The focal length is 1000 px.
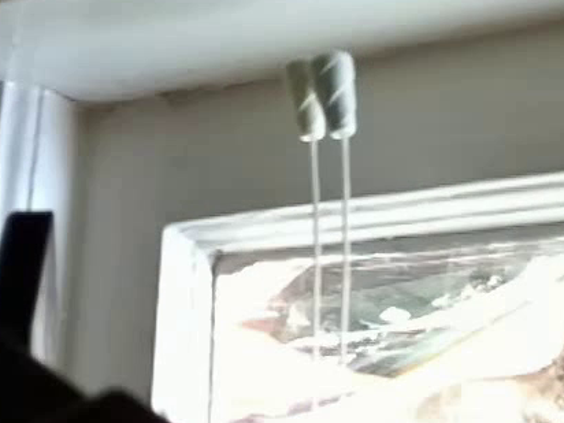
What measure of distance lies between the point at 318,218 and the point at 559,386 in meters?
0.085

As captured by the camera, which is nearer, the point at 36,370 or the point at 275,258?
the point at 36,370

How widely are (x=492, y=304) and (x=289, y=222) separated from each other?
6.7 cm

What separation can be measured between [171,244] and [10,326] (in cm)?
22.4

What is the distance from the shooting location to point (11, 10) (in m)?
0.301

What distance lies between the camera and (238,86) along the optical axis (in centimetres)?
34.9

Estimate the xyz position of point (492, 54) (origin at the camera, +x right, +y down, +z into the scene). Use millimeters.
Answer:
(62, -48, 310)

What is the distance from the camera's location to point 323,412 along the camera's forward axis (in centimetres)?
34.5

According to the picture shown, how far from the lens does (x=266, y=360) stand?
354 mm

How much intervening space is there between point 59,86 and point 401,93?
12.2cm

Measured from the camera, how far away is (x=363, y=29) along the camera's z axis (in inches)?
12.17

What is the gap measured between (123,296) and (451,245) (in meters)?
0.110

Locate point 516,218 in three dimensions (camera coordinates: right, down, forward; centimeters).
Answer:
(6.8, 0.1, 31.1)

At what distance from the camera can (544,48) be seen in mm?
304

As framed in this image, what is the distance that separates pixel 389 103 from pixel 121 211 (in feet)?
0.340

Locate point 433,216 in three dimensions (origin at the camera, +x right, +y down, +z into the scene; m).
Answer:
(0.045, 0.001, 0.317)

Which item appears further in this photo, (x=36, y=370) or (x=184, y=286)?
(x=184, y=286)

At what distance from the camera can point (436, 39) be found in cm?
31.3

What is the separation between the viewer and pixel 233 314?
36.1cm

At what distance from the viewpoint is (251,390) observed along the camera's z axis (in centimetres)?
35.4
